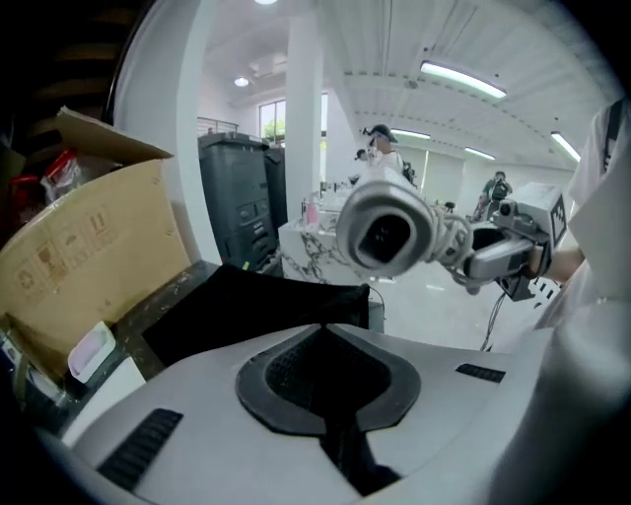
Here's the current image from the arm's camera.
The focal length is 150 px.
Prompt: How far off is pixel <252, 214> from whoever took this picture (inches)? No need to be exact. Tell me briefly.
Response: Maybe 38 inches.

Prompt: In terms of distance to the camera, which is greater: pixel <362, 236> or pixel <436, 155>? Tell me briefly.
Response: Pixel <436, 155> is further away.

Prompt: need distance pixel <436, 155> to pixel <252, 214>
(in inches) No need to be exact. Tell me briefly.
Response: Roughly 234 inches.

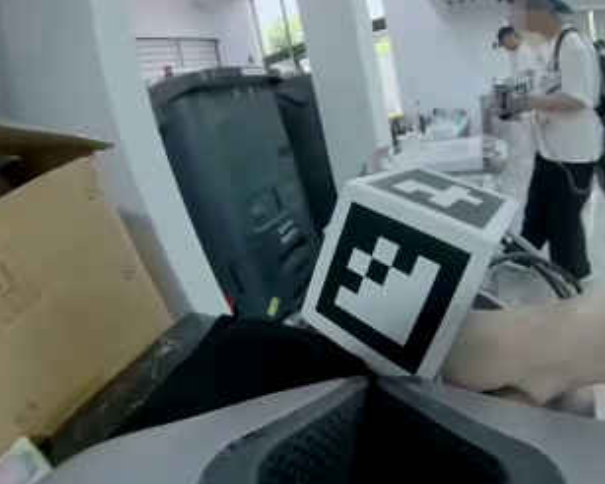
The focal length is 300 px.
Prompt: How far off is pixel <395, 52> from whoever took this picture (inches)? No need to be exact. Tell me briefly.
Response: Maybe 167 inches.

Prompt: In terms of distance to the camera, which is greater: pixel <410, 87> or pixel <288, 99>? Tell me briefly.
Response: Pixel <410, 87> is further away.

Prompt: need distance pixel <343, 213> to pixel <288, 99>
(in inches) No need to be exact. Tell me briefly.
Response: Roughly 56 inches.

